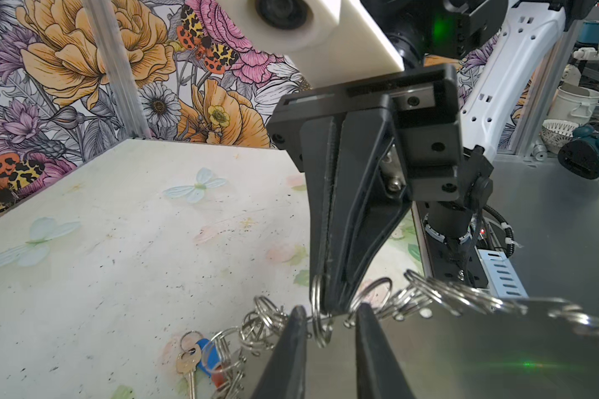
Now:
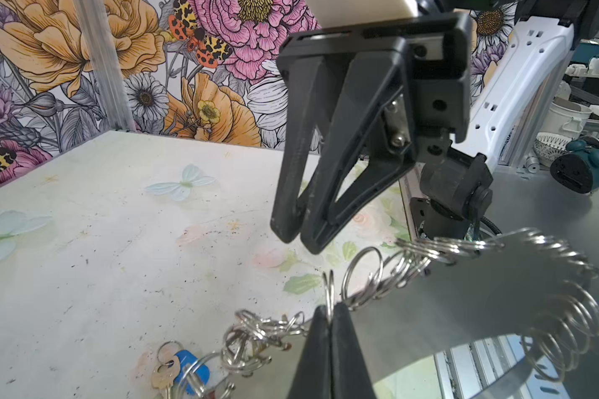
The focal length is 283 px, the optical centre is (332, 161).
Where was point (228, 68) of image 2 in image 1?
[235, 73]
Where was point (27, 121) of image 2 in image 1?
[53, 134]
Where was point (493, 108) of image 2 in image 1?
[488, 99]
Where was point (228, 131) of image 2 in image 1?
[238, 134]
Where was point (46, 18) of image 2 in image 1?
[65, 37]
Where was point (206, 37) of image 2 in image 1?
[213, 45]
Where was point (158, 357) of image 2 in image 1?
[181, 345]
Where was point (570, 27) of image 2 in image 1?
[560, 11]
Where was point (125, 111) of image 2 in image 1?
[141, 119]
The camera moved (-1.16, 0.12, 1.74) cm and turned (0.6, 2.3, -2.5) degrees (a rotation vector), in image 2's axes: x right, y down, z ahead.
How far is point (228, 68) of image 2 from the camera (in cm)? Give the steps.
In image 1: (235, 73)
Lens distortion: small, but non-square pixels can throw off triangulation
Depth ≈ 68.3 cm
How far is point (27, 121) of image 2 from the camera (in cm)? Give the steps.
In image 1: (53, 134)
Lens distortion: small
Corrected for the turn = (53, 134) rotated by (-0.6, -2.3, 2.5) degrees = (31, 123)
Parallax in x = 31 − 27 = 4 px, too small to triangulate
Depth ≈ 55.5 cm
